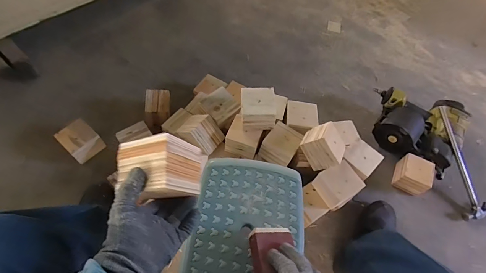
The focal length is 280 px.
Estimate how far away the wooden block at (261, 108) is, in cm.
82.8
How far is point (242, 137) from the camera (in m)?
0.818
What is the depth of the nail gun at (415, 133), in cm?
100.6
